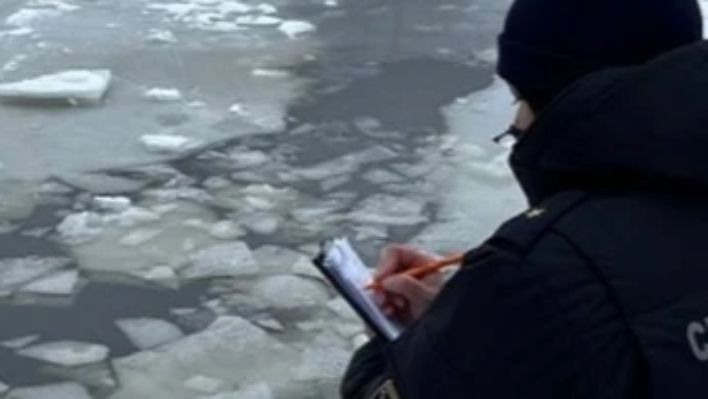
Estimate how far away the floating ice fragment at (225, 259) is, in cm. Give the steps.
Opposite edges: (183, 271), (258, 263)
Actual span ~ 24.2 cm
Span in the image = sqrt((258 - 183)**2 + (271 - 263)**2) = 75 px
Focal length ~ 1630 px
Distance = focal length * actual span / span in the image = 1630 * 24.2 / 75 = 525.9 cm
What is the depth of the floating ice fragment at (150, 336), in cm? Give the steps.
Opposite edges: (124, 335), (181, 330)
Actual span ~ 16.7 cm
Span in the image = sqrt((181 - 124)**2 + (335 - 330)**2) = 57 px
Distance = focal length * actual span / span in the image = 1630 * 16.7 / 57 = 477.6 cm
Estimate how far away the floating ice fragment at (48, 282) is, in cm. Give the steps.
Opposite edges: (23, 286), (80, 282)
Actual span ~ 17.7 cm
Span in the image = sqrt((80 - 23)**2 + (286 - 282)**2) = 57 px
Distance = focal length * actual span / span in the image = 1630 * 17.7 / 57 = 506.2 cm
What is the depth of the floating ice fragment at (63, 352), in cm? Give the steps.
Opposite edges: (19, 352), (109, 352)
Actual span ~ 25.2 cm
Span in the image = 109 - 19 = 90 px
Distance = focal length * actual span / span in the image = 1630 * 25.2 / 90 = 456.4 cm
